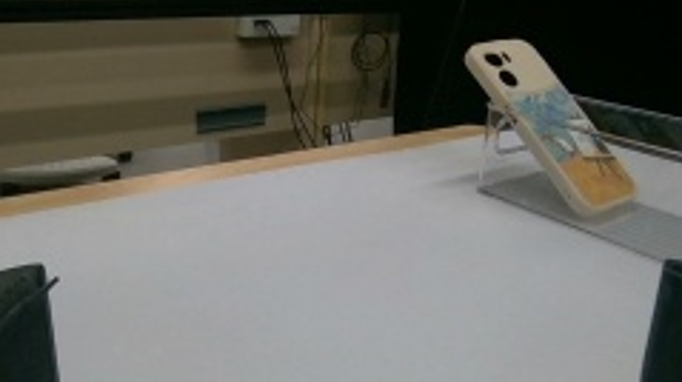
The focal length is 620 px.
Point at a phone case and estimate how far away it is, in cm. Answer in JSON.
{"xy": [506, 66], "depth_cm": 50.2}
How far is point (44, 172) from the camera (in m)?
2.043
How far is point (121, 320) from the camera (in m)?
0.322
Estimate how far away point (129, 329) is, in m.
0.315
